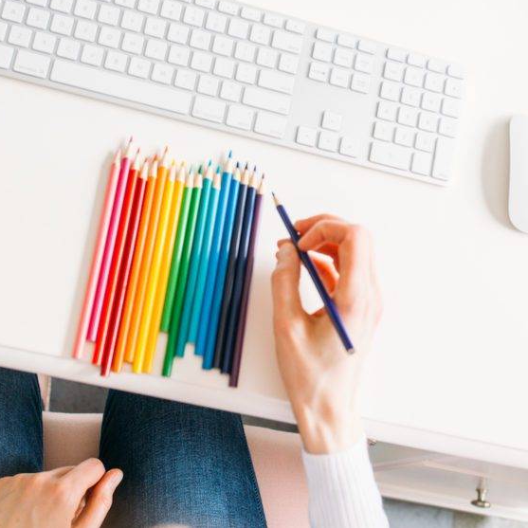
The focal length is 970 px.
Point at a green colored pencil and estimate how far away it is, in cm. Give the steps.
Pixel: (183, 276)
Edges: (166, 374), (198, 172)
Size in pixels = √((198 - 166)² + (374 - 172)²) = 205 px
True size ≈ 16.8 cm
Distance = focal length · true size / size in pixels = 970 · 16.8 / 205 = 79.5 cm
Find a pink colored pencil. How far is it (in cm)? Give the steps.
Pixel: (97, 256)
Edges: (76, 358), (119, 150)
Size in pixels = √((119 - 76)² + (358 - 150)²) = 212 px
True size ≈ 17.1 cm
Distance = focal length · true size / size in pixels = 970 · 17.1 / 212 = 78.2 cm
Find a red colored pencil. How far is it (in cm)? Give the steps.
Pixel: (124, 270)
Edges: (103, 374), (147, 160)
Size in pixels = √((147 - 103)² + (374 - 160)²) = 218 px
True size ≈ 17.6 cm
Distance = focal length · true size / size in pixels = 970 · 17.6 / 218 = 78.3 cm
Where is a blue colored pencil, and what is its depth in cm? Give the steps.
Pixel: (222, 269)
Edges: (205, 368), (237, 163)
Size in pixels = √((237 - 205)² + (368 - 163)²) = 207 px
True size ≈ 17.1 cm
Distance = focal length · true size / size in pixels = 970 · 17.1 / 207 = 80.1 cm
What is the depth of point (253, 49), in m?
0.851
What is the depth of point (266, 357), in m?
0.803
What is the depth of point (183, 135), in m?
0.833
